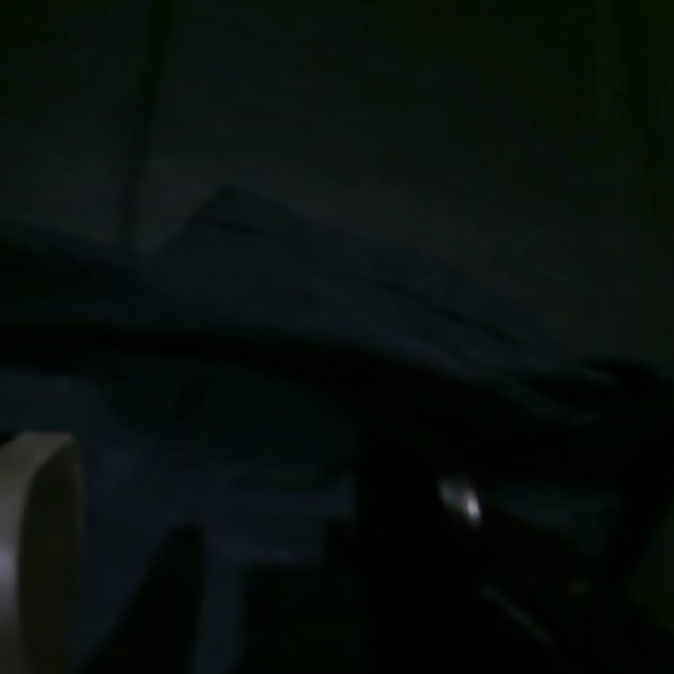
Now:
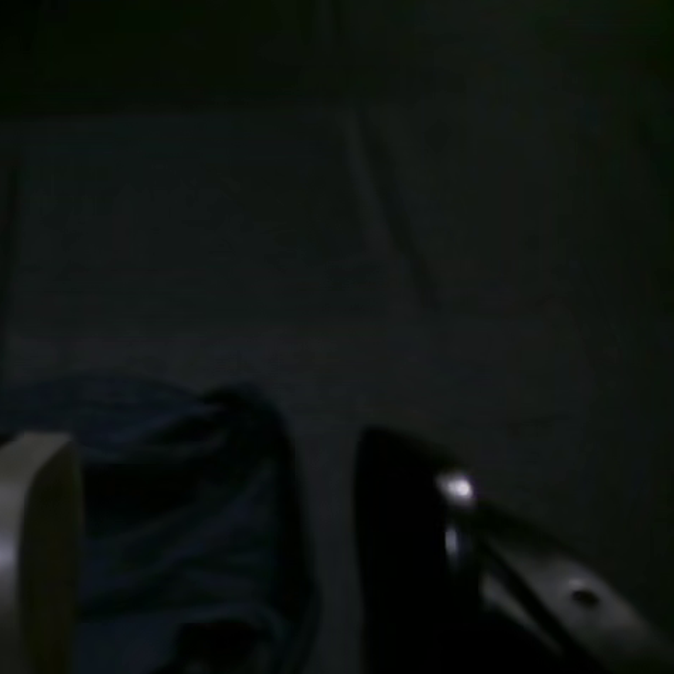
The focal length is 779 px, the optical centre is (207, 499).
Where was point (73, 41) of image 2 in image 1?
out of view
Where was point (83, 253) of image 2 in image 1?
[257, 83]
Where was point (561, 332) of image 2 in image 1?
out of view
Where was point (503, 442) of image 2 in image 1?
out of view
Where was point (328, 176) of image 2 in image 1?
[578, 32]
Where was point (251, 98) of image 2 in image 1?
out of view
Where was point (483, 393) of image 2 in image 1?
out of view
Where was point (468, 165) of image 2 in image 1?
out of view
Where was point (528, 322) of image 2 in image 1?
out of view
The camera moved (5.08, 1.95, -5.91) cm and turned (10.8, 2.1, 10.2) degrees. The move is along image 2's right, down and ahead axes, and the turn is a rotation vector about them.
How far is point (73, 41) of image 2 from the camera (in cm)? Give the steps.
In image 1: out of view, so can't triangulate
Depth: about 51.7 cm
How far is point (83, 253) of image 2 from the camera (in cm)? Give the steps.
In image 1: (257, 83)
Lens distortion: small
Corrected for the turn = (257, 83) rotated by (-10.8, -2.1, -10.2) degrees = (169, 256)
Shift in x = 169 - 83 = 86 px
Pixels from centre = 169 - 207 = -38 px
Depth = (focal length * move right - pixels from centre * move ahead) / shift = (779 * 5.08 - (-38) * (-5.91)) / 86 = (3957.32 - 224.58) / 86 = 3732.74 / 86 = 43.4 cm
